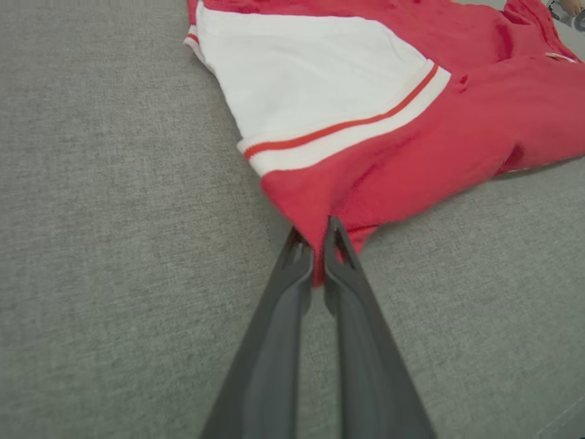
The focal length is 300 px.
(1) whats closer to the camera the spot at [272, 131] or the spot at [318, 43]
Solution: spot at [272, 131]
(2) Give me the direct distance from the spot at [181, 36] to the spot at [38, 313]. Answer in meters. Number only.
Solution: 0.171
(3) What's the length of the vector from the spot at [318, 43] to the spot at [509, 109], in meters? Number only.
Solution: 0.134
